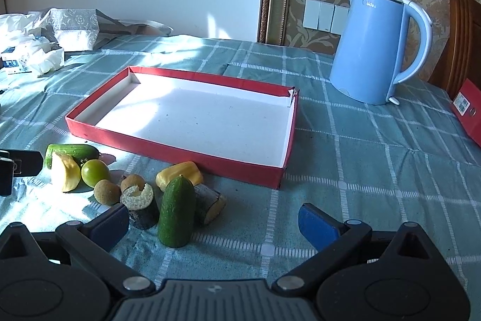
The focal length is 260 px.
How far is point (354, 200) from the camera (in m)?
0.285
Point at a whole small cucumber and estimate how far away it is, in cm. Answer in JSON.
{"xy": [82, 152], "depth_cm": 30.2}
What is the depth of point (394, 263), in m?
0.055
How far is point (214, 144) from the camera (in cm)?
35.6
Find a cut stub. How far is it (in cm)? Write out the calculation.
Pixel: (209, 201)
Edge pixels: (209, 187), (210, 221)
Size in the image = √((210 - 209)² + (221 - 187)²) = 34 px
True size ≈ 3.4 cm
Depth = focal length × true size / size in the image = 260 × 3.4 / 34 = 26.0 cm
